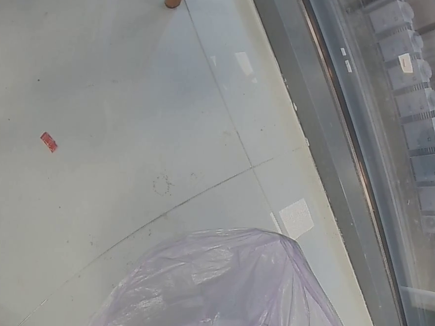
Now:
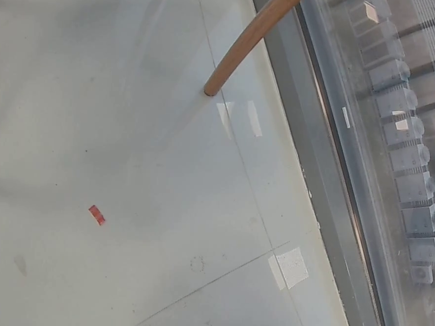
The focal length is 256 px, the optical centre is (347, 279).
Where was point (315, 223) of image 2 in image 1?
[303, 140]
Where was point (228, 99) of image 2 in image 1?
[194, 9]
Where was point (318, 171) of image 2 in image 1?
[302, 80]
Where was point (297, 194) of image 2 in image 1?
[279, 107]
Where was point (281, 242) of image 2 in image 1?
[263, 160]
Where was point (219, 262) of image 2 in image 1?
[188, 182]
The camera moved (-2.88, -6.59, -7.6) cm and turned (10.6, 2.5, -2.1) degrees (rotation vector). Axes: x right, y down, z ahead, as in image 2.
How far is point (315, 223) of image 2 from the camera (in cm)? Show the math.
Same point in image 1: (303, 140)
Lens distortion: too large to triangulate
Estimated depth ≈ 62.6 cm
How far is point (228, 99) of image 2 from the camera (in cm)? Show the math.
Same point in image 1: (194, 9)
Lens distortion: too large to triangulate
Estimated depth ≈ 41.2 cm
